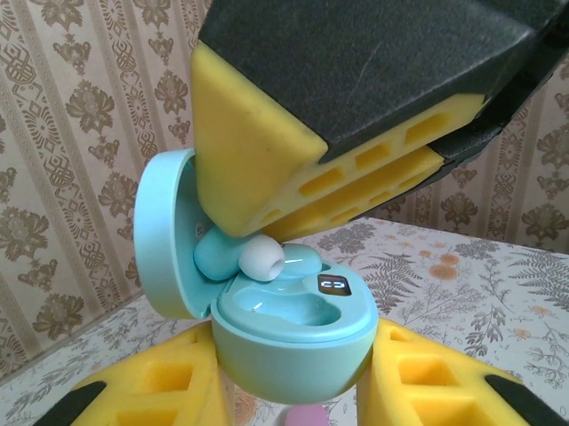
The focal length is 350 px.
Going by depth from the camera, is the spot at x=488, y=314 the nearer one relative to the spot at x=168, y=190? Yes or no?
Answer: no
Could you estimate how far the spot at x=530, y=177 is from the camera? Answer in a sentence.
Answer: The estimated depth of the spot at x=530, y=177 from the camera is 590 mm.
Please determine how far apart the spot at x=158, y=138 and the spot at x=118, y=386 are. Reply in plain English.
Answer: Straight-line distance, the spot at x=158, y=138 to the spot at x=118, y=386: 580 mm.
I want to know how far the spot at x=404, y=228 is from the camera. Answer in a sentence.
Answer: The spot at x=404, y=228 appears at a camera distance of 679 mm.
